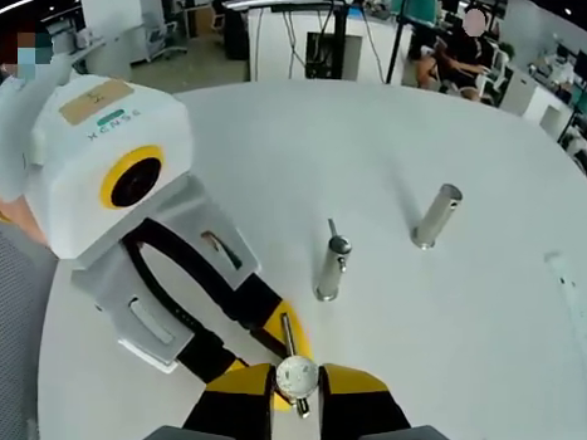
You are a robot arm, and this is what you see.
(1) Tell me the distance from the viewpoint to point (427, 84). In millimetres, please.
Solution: 1699 mm.
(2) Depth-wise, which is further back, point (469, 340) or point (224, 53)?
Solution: Point (224, 53).
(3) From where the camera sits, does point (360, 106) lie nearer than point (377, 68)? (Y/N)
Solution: Y.
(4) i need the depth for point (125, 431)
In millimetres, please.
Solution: 113 mm.
